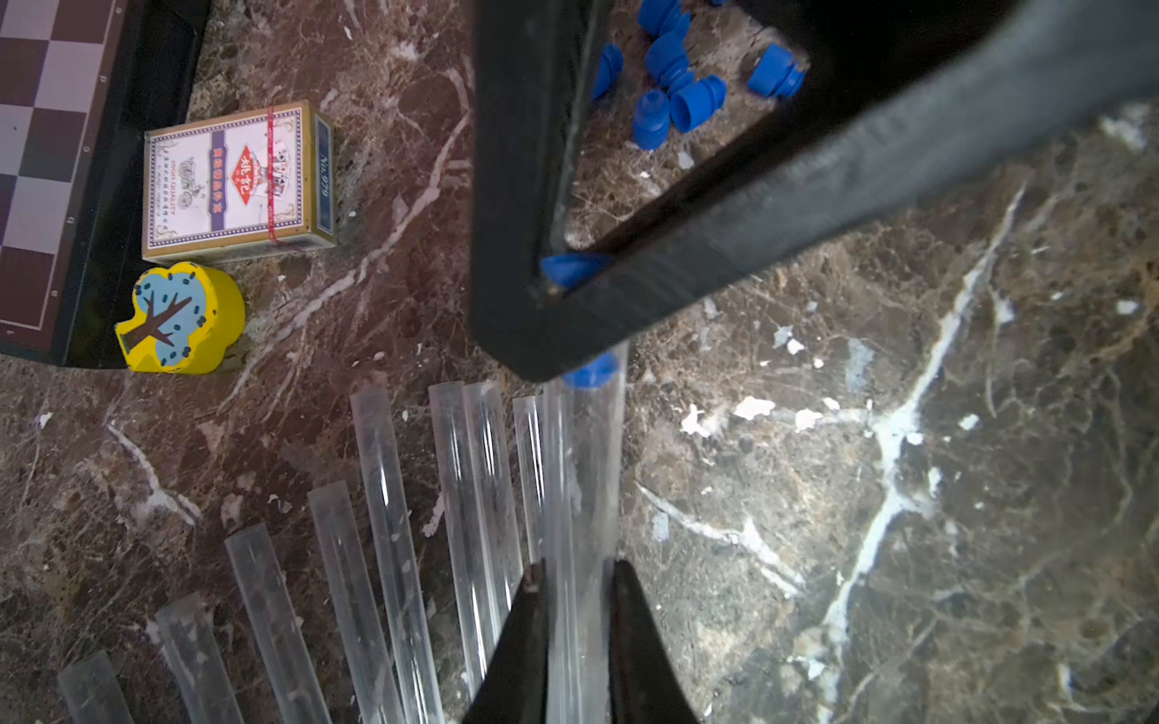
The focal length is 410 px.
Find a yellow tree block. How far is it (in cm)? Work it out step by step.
Position in the image: (183, 327)
Edges: (178, 373), (182, 261)
Apparent size = sqrt((182 - 178)^2 + (373 - 261)^2) = 112 px
True size: about 4.9 cm
Depth = focal length * true size / apparent size = 410 * 4.9 / 112 = 17.9 cm
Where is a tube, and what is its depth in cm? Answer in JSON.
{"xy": [191, 652], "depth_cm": 19.0}
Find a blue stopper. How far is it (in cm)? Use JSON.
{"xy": [698, 99], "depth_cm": 16.5}
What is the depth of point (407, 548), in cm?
17.9
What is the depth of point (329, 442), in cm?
19.0
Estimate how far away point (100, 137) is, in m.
0.19
